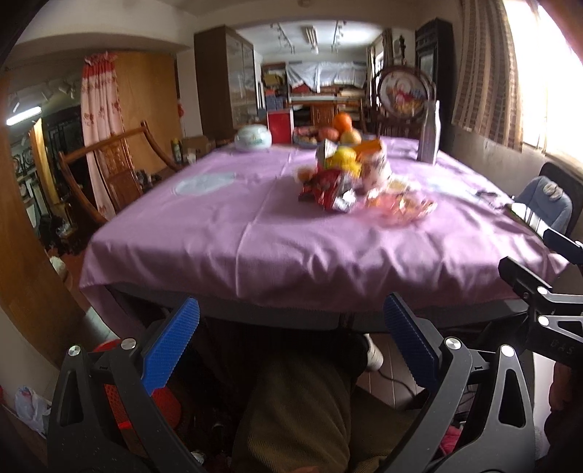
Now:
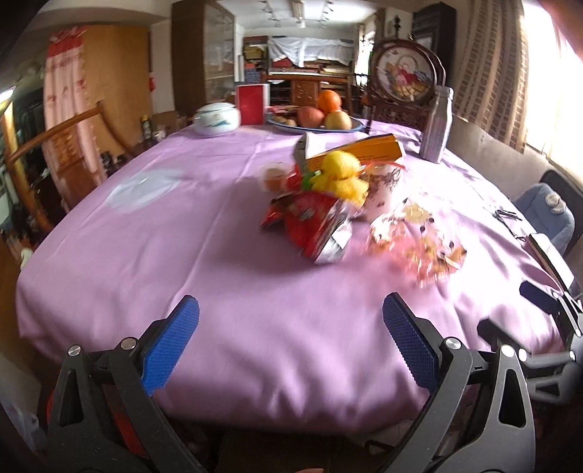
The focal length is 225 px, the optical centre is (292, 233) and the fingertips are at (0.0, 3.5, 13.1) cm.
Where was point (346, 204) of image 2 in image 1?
[348, 175]
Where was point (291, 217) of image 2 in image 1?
[317, 191]
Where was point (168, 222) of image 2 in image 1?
[232, 199]
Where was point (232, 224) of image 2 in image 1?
[279, 199]
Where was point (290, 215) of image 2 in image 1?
[317, 190]
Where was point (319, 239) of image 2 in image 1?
[333, 195]
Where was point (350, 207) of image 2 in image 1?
[351, 179]
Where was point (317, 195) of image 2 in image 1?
[331, 172]
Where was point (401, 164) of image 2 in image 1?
[383, 154]
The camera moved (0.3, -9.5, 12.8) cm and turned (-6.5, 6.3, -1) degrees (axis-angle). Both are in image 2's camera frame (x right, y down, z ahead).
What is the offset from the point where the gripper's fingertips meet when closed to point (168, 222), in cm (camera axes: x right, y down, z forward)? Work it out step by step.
Match in image 1: (232, 199)
Lens distortion: significant, but it mostly cancels in the depth
With the camera's turn undone = (232, 199) rotated by (6.5, -6.3, 1) degrees = (204, 169)
Parallax in y = 169 - 222 = -53 px
Pixels from centre = 169 - 233 = -64 px
Depth = (focal length × move down - pixels from centre × move ahead) / parallax = (225 × (-9.5) - (-64) × 12.8) / (-53) = (-2137.5 - (-819.2)) / (-53) = -1318.3 / (-53) = 24.9 cm
Right of the camera ≈ -15.4 cm
Down from the camera ≈ -1.3 cm
Offset = (right, down, depth) - fingertips = (-15.4, -1.3, 24.9) - (0.0, 3.5, 13.1) = (-15.4, -4.8, 11.8) cm
Between the fingers? no
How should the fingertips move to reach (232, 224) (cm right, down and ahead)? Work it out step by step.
Match in image 1: (279, 199)
Lens distortion: small
With the camera's turn undone = (279, 199) rotated by (6.5, -6.3, 1) degrees = (254, 171)
Parallax in y = 171 - 224 = -53 px
Pixels from centre = 171 - 233 = -62 px
Depth = (focal length × move down - pixels from centre × move ahead) / parallax = (225 × (-9.5) - (-62) × 12.8) / (-53) = (-2137.5 - (-793.6)) / (-53) = -1343.9 / (-53) = 25.4 cm
Right of the camera = (x - centre x) × depth / focal length = (232 - 292) × 25.4 / 225 = -6.8 cm
Down from the camera = (y - centre y) × depth / focal length = (224 - 233) × 25.4 / 225 = -1.0 cm
Offset = (right, down, depth) - fingertips = (-6.8, -1.0, 25.4) - (0.0, 3.5, 13.1) = (-6.8, -4.5, 12.3) cm
Between the fingers? no
